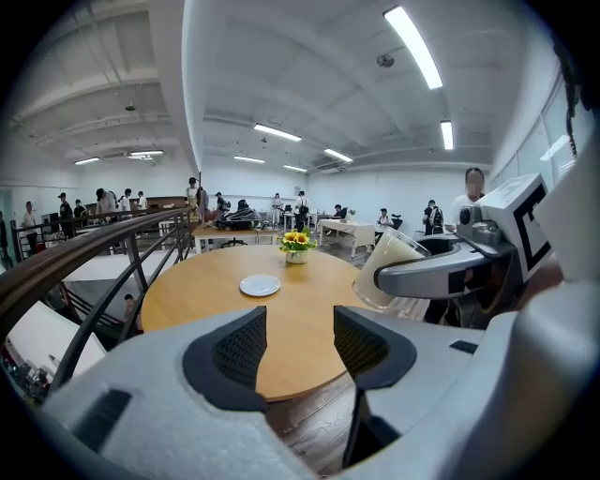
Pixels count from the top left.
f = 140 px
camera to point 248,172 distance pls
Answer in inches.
Approximately 236.9 in.
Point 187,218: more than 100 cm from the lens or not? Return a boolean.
true
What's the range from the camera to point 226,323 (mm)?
Its depth is about 62 mm.
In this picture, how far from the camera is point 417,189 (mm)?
3859 mm from the camera.
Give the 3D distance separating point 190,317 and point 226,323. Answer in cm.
That's roughly 41.2 cm.
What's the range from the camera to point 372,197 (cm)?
514.2 cm from the camera.
